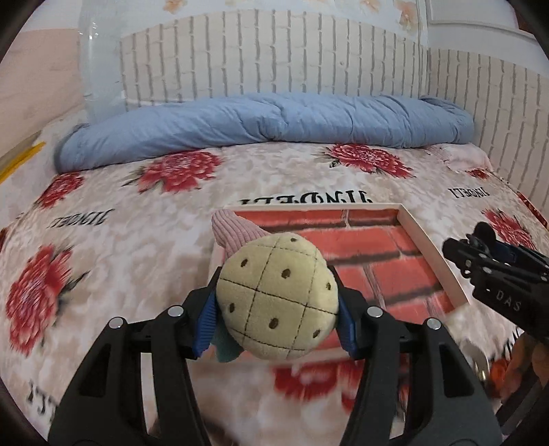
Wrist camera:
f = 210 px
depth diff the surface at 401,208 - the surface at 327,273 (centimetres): 27.2
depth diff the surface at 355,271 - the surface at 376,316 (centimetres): 20.8
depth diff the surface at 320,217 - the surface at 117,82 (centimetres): -36.1
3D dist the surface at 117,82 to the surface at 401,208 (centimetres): 136.4
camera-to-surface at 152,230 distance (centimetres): 33.9
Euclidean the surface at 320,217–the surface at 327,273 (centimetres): 28.5
